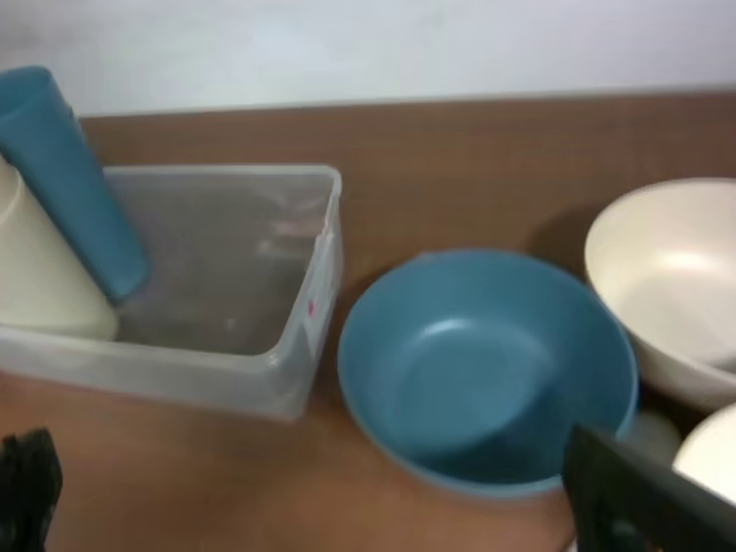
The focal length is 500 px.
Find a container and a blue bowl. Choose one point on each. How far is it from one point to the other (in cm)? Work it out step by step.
Container: at (226, 319), depth ~ 44.5 cm
Blue bowl: at (488, 361), depth ~ 36.1 cm
Offset in the image plane ~ 20.4 cm
Depth offset = 44.5 - 36.1 = 8.4 cm
Total distance = sqrt(offset in the image plane**2 + depth offset**2) = sqrt(20.4**2 + 8.4**2) = 22.1 cm
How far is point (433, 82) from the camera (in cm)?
59.6
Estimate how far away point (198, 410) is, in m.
0.390
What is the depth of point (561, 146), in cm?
51.2
